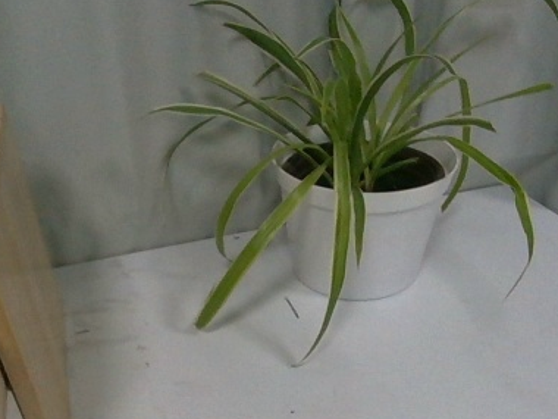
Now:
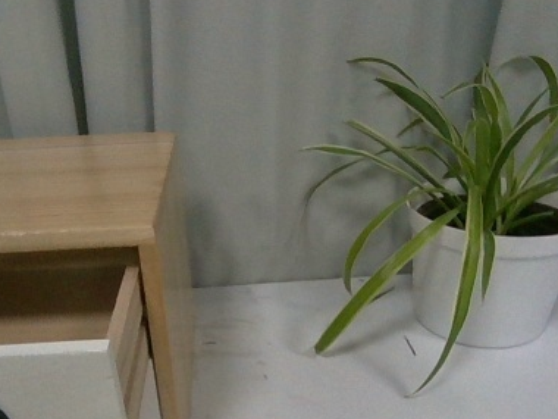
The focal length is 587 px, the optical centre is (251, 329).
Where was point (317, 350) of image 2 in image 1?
[199, 326]
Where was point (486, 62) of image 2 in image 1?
[339, 0]
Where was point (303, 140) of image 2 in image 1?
[153, 97]
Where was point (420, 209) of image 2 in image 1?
[287, 165]
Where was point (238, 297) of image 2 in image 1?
[107, 273]
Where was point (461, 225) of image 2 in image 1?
[330, 183]
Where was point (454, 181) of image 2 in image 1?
[317, 128]
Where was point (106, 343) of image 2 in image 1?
out of view
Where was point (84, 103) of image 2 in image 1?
out of view
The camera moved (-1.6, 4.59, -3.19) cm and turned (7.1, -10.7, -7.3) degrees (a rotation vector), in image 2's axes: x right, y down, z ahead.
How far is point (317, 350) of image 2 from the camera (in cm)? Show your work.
Same point in image 1: (199, 326)
Lens distortion: small
Corrected for the turn = (199, 326) rotated by (-7.1, 10.7, 7.3) degrees = (305, 399)
Shift in y = 399 − 350 = 49 px
Pixels from centre = 399 − 329 = 70 px
Depth = (focal length × move down − pixels from centre × move ahead) / shift = (587 × 4.59 − 70 × (-3.19)) / 49 = (2694.33 − (-223.3)) / 49 = 2917.63 / 49 = 59.5 cm
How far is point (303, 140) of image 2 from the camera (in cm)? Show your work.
Same point in image 1: (153, 97)
Lens distortion: small
Corrected for the turn = (153, 97) rotated by (-7.1, 10.7, 7.3) degrees = (289, 176)
Shift in y = 176 − 140 = 36 px
Pixels from centre = 176 − 329 = -153 px
Depth = (focal length × move down − pixels from centre × move ahead) / shift = (587 × 4.59 − (-153) × (-3.19)) / 36 = (2694.33 − 488.07) / 36 = 2206.26 / 36 = 61.3 cm
